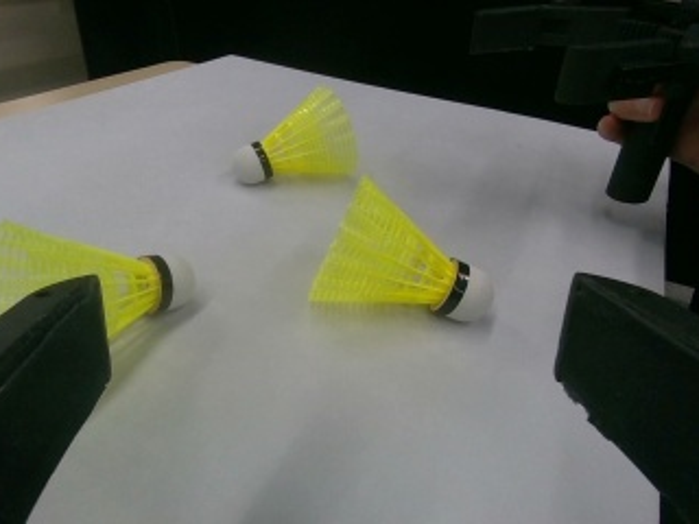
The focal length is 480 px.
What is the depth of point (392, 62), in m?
0.791
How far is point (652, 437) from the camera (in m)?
0.069
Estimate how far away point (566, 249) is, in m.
0.284
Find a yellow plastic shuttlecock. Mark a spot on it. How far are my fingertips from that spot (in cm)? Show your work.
Where the fingertips would meet: at (322, 293), depth ≈ 11.4 cm
Yellow plastic shuttlecock: at (385, 267), depth ≈ 21.7 cm
Forward = object depth − fingertip depth = 21.7 − 11.4 = 10.3 cm
Right of the fingertips ≈ 3.7 cm
Down from the fingertips ≈ -0.5 cm
Distance = √(forward² + right² + down²) = √(10.3² + 3.7² + (-0.5)²) = 11.0 cm
